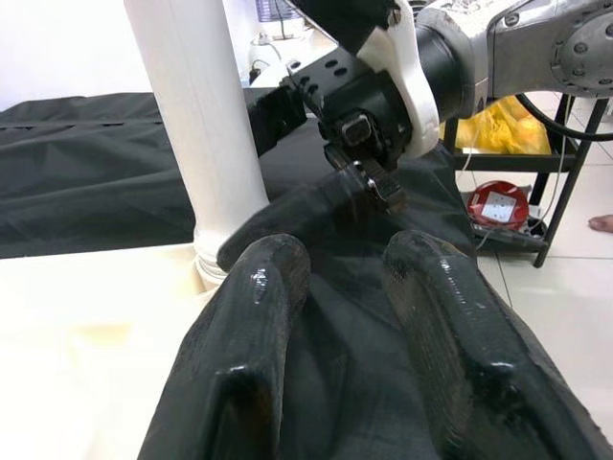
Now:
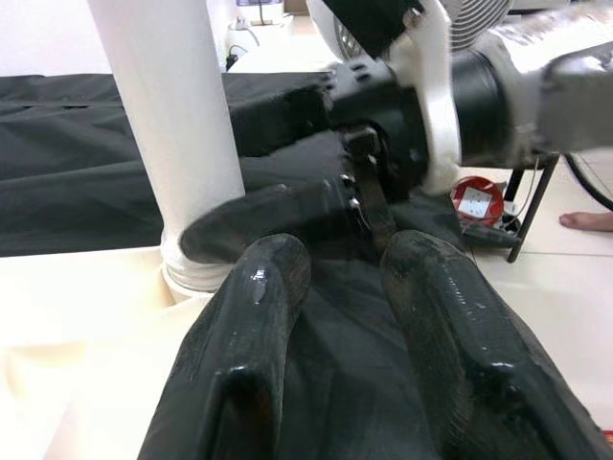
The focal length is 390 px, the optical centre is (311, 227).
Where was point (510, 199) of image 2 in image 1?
[536, 203]
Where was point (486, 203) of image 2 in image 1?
[510, 207]
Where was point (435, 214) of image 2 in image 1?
[445, 214]
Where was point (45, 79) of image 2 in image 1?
[85, 99]
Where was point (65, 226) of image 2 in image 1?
[107, 231]
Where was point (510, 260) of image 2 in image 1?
[536, 264]
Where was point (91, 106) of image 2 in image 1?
[126, 123]
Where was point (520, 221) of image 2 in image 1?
[546, 225]
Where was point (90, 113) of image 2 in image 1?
[126, 130]
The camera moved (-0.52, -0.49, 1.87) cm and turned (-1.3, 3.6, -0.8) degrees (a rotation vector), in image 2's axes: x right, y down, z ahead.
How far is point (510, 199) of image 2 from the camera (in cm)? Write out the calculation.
Match in image 1: (536, 203)
Lens distortion: small
Corrected for the turn = (536, 203) rotated by (1.3, -3.6, 0.8) degrees = (505, 198)
Disparity in x = 505 − 510 = -5 px, too small to triangulate
Depth by eye ≈ 109.7 cm
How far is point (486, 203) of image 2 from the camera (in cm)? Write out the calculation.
Match in image 1: (510, 207)
Lens distortion: small
Corrected for the turn = (510, 207) rotated by (1.3, -3.6, 0.8) degrees = (481, 201)
Disparity in x = 481 − 486 = -5 px, too small to triangulate
Depth by eye ≈ 105.4 cm
